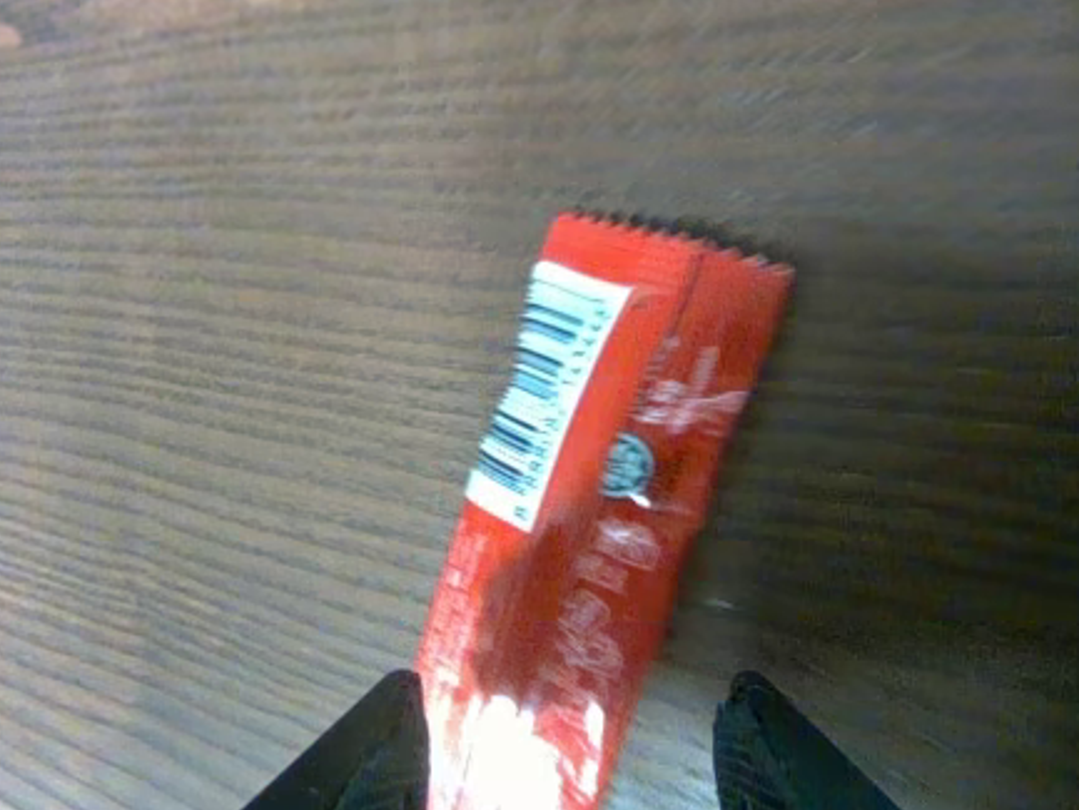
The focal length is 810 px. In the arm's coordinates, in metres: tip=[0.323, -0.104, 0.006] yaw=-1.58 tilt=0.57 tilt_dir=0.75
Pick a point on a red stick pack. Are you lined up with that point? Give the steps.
Red stick pack: pixel (649, 322)
Where the gripper would land: (583, 695)
Error right in the image ≈ 0.008 m
Error up in the image ≈ 0.047 m
Image right, in the arm's axes = (cos(yaw), sin(yaw)) = (cos(-1.58), sin(-1.58)) = (-0.009, -1.000)
Image up, in the arm's axes = (-sin(yaw), cos(yaw)) = (1.000, -0.009)
Move = error right * image right + error up * image up = 0.008 * (-0.009, -1.000) + 0.047 * (1.000, -0.009) = (0.047, -0.008) m
Target = tip + move = (0.323, -0.104) + (0.047, -0.008) = (0.370, -0.112) m
Length of the move = sqrt(0.047^2 + (-0.008)^2) = 0.048 m
Lined up (within 0.02 m)? 0.048 >= 0.02, so no
